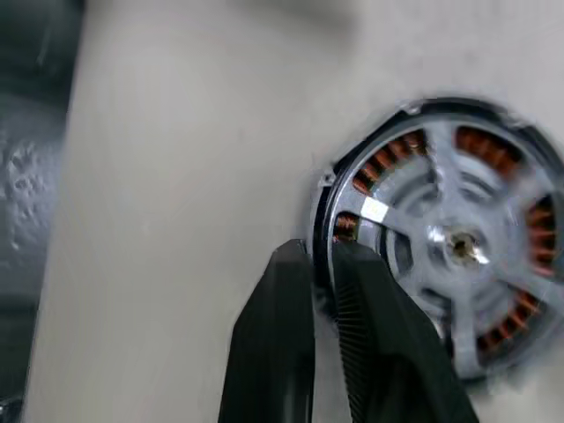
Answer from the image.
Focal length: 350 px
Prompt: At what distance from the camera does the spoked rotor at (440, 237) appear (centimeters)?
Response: Depth: 10.6 cm.

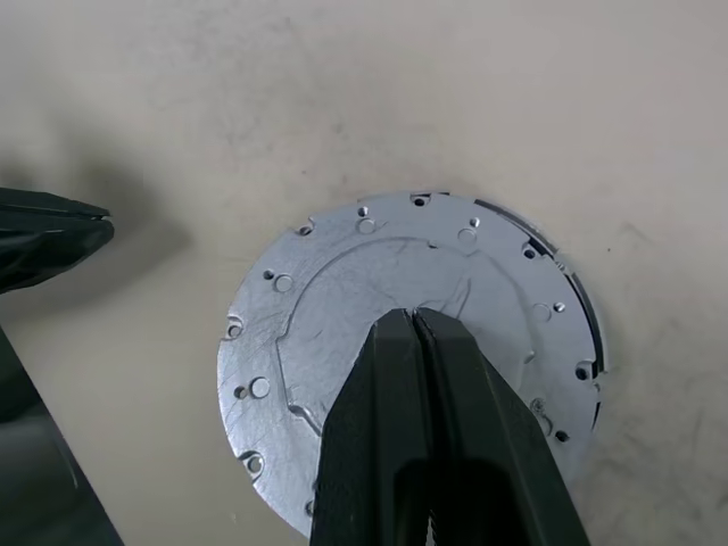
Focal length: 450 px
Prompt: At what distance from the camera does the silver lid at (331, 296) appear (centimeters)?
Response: Depth: 11.4 cm.

